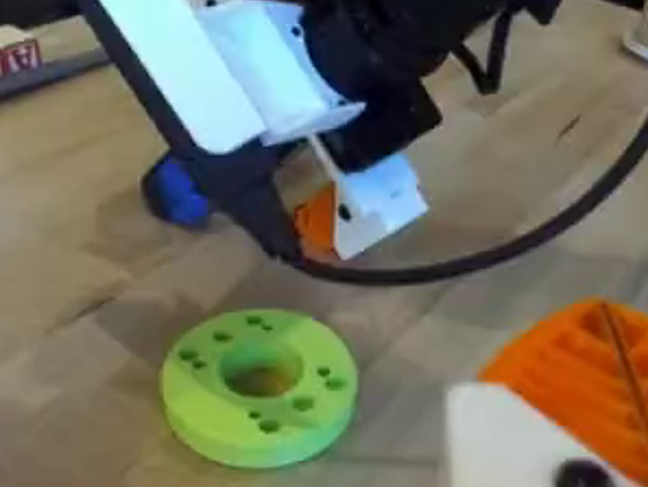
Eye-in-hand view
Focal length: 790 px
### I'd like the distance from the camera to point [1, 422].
36 centimetres

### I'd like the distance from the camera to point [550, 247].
50 centimetres

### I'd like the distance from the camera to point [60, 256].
46 centimetres

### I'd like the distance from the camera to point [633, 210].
54 centimetres

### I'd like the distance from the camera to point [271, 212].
31 centimetres

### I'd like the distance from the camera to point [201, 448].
34 centimetres

